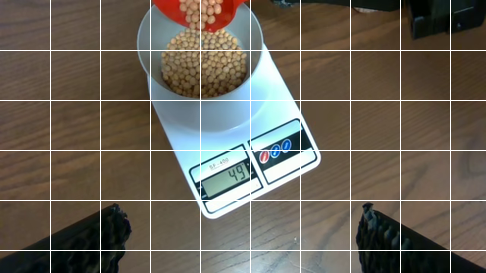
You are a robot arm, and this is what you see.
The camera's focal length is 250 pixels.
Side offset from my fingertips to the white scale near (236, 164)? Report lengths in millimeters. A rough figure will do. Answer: 9 mm left
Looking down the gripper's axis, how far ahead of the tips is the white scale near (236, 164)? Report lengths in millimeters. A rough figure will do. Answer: around 167 mm
